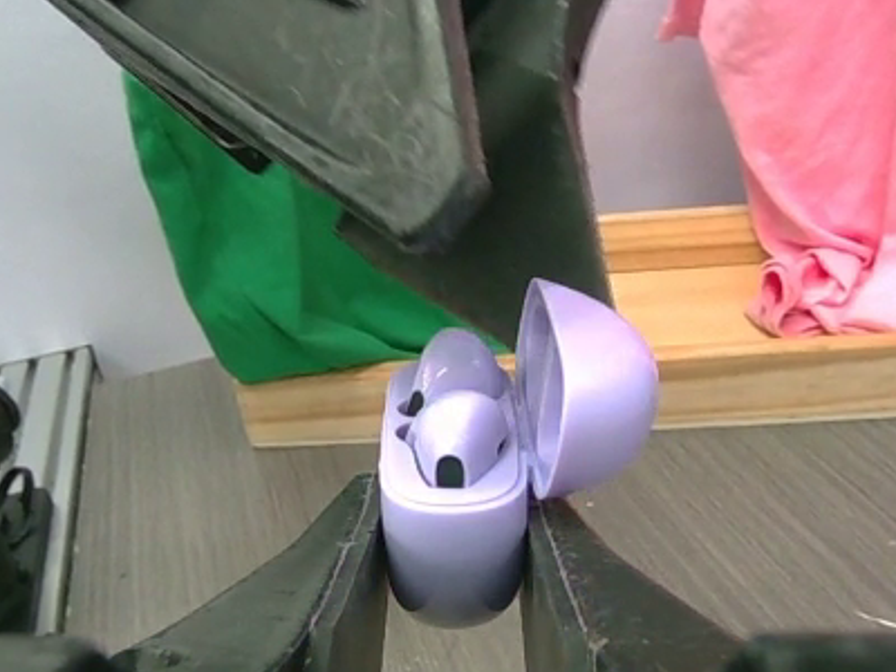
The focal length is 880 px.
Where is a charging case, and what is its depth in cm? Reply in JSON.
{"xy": [581, 397], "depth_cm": 11.2}
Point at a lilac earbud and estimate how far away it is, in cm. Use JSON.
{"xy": [458, 437], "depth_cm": 11.6}
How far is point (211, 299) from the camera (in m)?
0.499
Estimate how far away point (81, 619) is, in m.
0.458
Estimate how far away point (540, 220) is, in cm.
17.8
